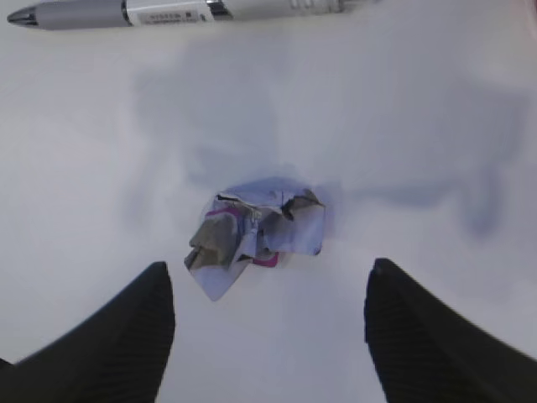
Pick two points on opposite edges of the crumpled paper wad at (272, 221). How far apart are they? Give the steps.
True size ≈ 6.5 cm
Edges: (184, 261), (326, 197)
Size in pixels = √((326 − 184)² + (261 − 197)²) = 156 px
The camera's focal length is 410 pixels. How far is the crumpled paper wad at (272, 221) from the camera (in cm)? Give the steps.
Depth = focal length × true size ÷ size in pixels = 410 × 6.5 ÷ 156 = 17.1 cm
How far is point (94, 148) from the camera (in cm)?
18.9
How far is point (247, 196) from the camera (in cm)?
16.4
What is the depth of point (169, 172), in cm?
18.5
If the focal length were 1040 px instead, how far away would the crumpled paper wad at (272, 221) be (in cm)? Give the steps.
Depth = focal length × true size ÷ size in pixels = 1040 × 6.5 ÷ 156 = 43.3 cm
